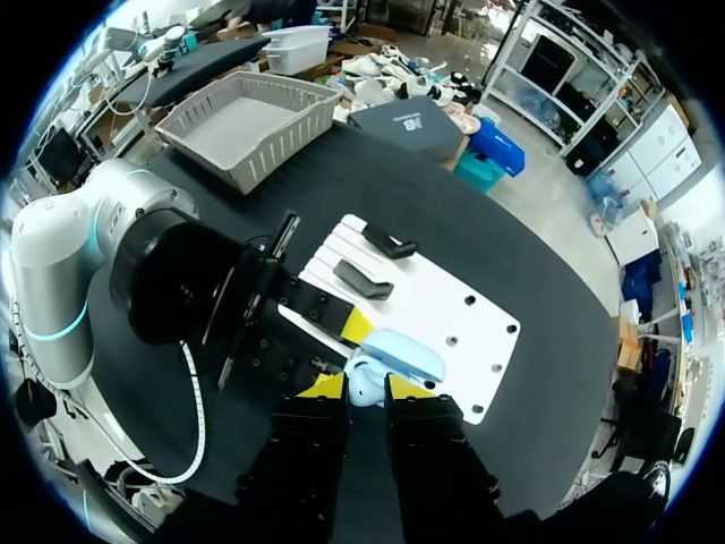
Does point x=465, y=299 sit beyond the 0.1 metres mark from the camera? yep
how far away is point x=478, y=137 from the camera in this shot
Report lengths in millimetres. Its depth is about 963 millimetres.
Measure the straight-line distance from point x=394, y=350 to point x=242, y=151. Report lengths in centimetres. They're about 43.6 centimetres apart.
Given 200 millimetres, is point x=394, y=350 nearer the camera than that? yep
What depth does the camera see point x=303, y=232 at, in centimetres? It's roughly 30.8 centimetres from the lens.
